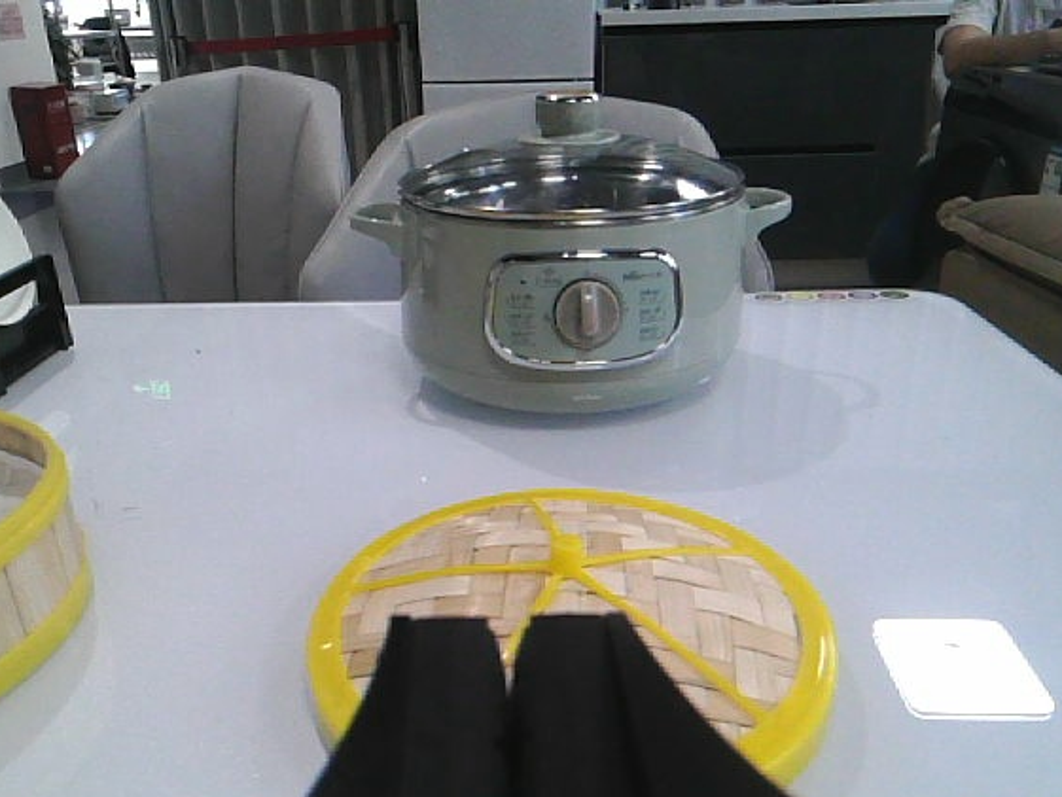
Q: I'm about to grab the pot at (570, 256). How wide is it?
A: 25.6 centimeters
Q: camera to the pot at (570, 256) distance pls
A: 55.2 centimeters
